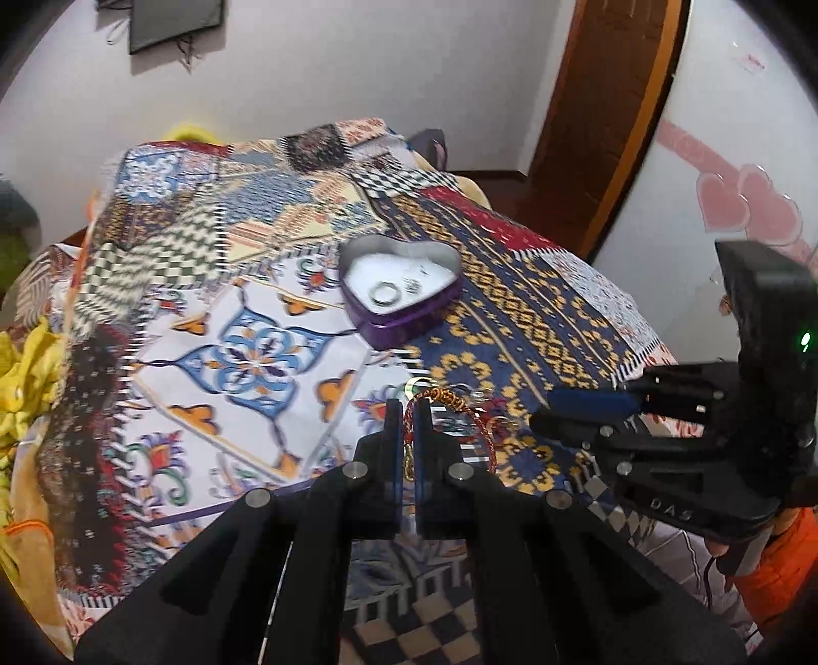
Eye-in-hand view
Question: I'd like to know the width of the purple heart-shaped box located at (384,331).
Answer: Around 8.8 cm across.

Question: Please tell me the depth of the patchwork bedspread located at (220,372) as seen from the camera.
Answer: Around 18.2 cm.

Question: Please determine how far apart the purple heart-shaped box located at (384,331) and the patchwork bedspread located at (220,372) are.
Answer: That's roughly 11.7 cm.

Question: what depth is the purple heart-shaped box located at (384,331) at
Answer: Depth: 20.9 cm.

